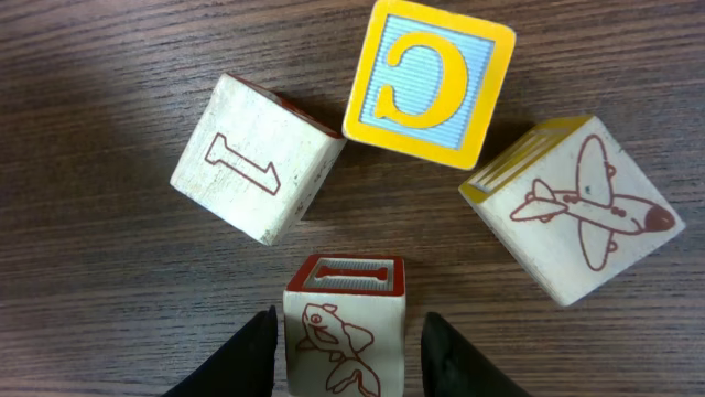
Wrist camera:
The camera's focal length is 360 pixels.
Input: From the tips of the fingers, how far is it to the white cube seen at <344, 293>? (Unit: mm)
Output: 16 millimeters.
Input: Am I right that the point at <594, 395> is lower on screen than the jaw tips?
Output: Yes.
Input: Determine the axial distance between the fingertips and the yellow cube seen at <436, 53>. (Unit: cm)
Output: 0.6 centimeters.
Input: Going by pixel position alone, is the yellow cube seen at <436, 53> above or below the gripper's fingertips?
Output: Above.
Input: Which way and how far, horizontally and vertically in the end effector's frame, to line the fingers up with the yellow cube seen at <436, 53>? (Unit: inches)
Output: Right by 0.7 inches, up by 2.7 inches.
